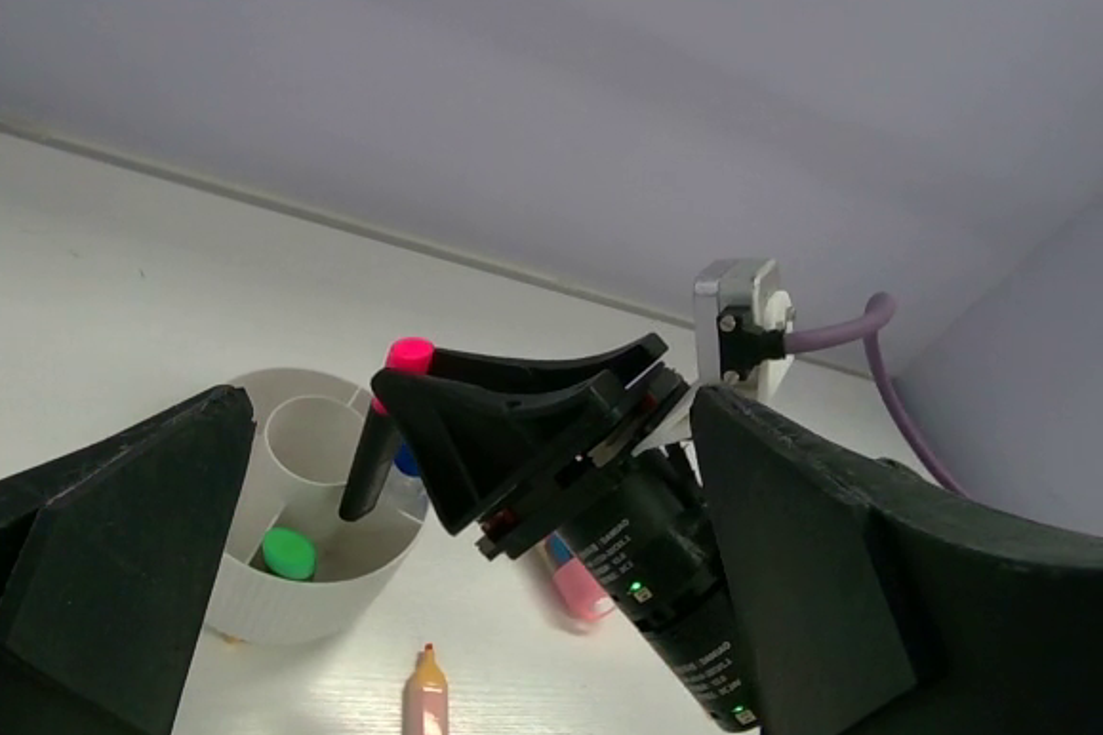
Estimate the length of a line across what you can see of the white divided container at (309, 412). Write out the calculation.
Physical size ≈ 15.4 cm
Opposite edges: (307, 640), (338, 377)
Size in the image = √((338 - 307)² + (640 - 377)²) = 265 px
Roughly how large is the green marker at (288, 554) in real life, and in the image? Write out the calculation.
Physical size ≈ 2.7 cm
Opposite edges: (263, 554), (317, 554)
Size in the image = 317 - 263 = 54 px
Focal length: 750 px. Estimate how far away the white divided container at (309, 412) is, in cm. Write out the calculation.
Distance from the camera = focal length × physical size / size in the image = 750 × 15.4 / 265 = 43.6 cm
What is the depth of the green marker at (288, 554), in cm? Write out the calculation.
Distance from the camera = focal length × physical size / size in the image = 750 × 2.7 / 54 = 37.5 cm
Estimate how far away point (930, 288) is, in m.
0.960
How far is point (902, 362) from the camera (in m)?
1.052
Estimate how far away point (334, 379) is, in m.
0.474
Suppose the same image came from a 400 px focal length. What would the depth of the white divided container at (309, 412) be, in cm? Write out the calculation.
Distance from the camera = focal length × physical size / size in the image = 400 × 15.4 / 265 = 23.2 cm
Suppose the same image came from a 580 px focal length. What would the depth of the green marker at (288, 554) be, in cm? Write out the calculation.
Distance from the camera = focal length × physical size / size in the image = 580 × 2.7 / 54 = 29.0 cm
